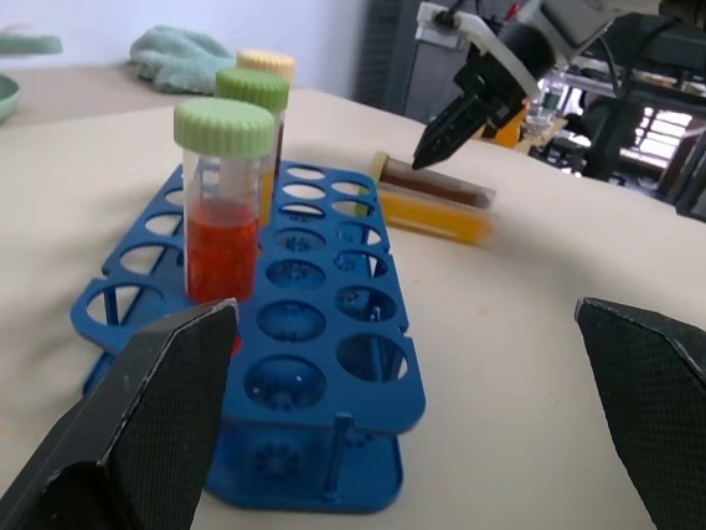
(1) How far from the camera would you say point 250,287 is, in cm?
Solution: 20 cm, roughly.
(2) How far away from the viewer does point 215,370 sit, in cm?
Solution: It's roughly 9 cm from the lens.
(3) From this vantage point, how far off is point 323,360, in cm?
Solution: Point 323,360 sits about 18 cm away.
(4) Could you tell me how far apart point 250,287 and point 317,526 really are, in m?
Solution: Roughly 0.09 m.
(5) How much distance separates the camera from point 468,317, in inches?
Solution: Looks like 12 in.
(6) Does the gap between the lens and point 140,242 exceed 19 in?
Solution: no
